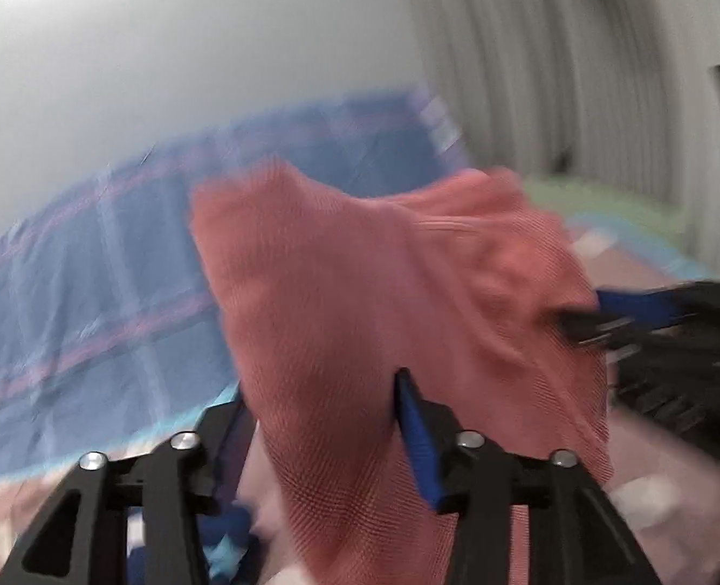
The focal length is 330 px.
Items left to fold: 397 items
Which is closer to the camera if you compare point column 474, row 111 and point column 156, row 158? Answer in a sentence.
The nearer one is point column 156, row 158.
What distance is point column 337, row 48 from the camera at? Tell me briefly.
Approximately 34.3 inches.
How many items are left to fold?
397 items
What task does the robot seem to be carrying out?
Handling or folding a cloth
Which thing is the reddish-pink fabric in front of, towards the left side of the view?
The reddish-pink fabric is in front of the blue plaid cloth.
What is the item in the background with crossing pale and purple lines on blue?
A plaid cloth or blanket
Check: the blue plaid blanket located at column 89, row 288 nearer than 40 inches to camera?
Yes
